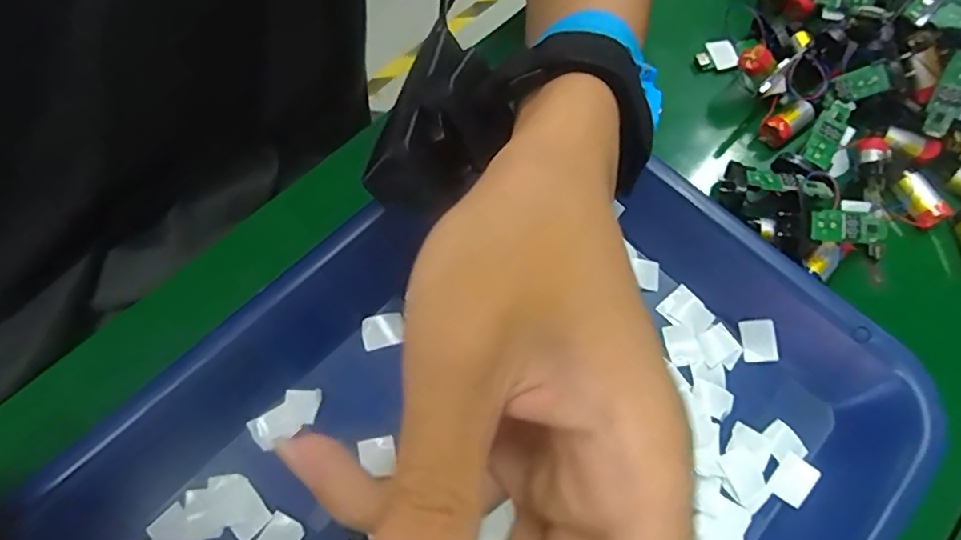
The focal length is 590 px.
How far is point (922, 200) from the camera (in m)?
0.316
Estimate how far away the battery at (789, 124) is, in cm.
33.6
